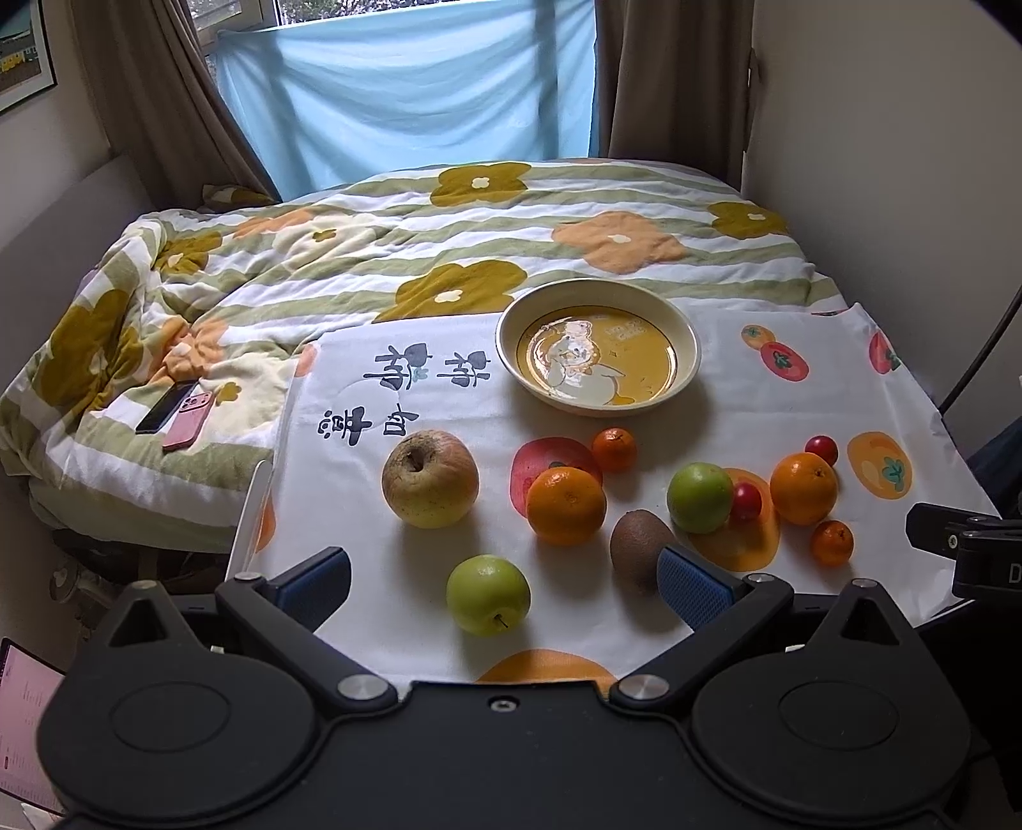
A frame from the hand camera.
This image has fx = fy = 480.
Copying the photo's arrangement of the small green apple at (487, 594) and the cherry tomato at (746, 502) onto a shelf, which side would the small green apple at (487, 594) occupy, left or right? left
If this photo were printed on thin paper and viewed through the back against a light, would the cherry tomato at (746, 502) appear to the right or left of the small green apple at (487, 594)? left
